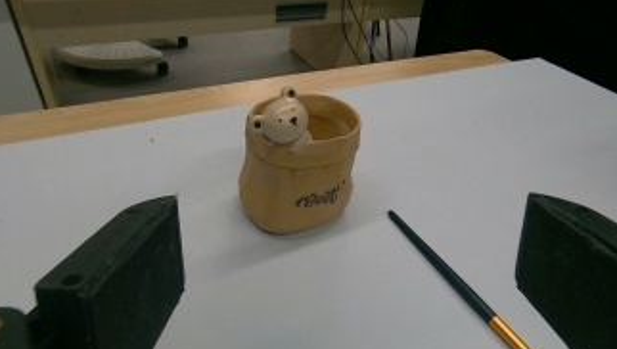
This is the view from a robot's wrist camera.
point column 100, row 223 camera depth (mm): 296
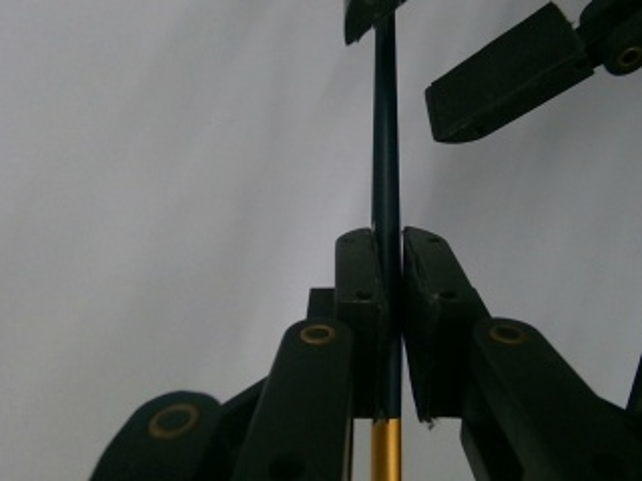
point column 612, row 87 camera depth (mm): 191
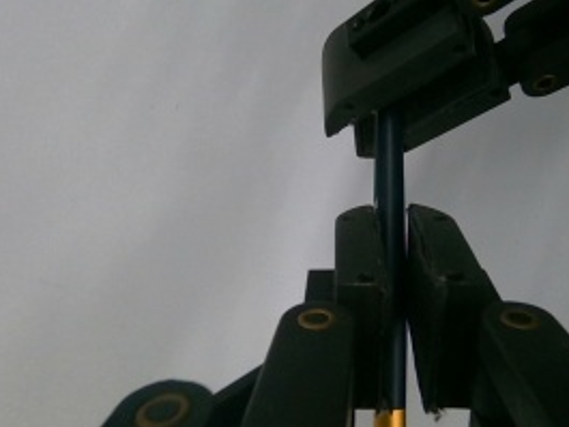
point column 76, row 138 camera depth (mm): 183
